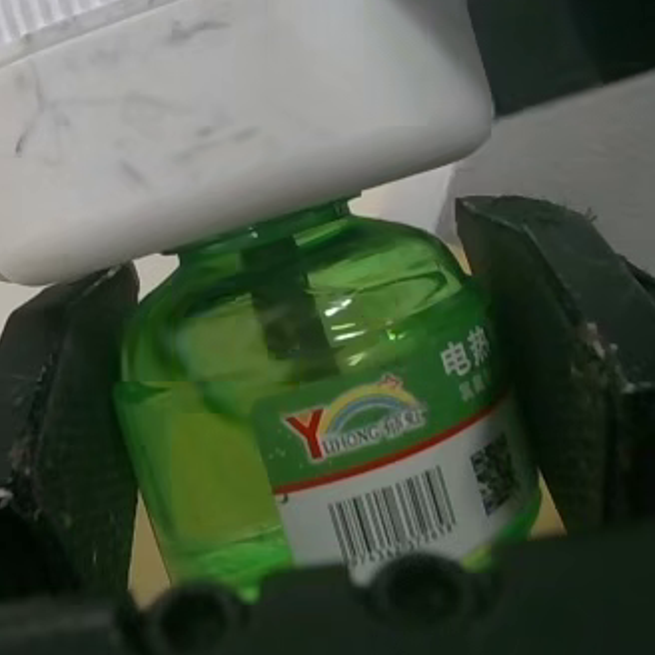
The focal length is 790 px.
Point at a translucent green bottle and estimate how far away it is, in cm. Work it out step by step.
Pixel: (318, 416)
Endpoints: (135, 461), (488, 354)
Size in pixels = sqrt((488 - 135)^2 + (461 - 354)^2) = 369 px
Real size: about 3.7 cm
Depth = focal length * real size / size in pixels = 790 * 3.7 / 369 = 7.9 cm
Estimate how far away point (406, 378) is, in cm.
7.2
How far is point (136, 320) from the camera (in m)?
0.082
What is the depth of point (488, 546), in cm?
7.0
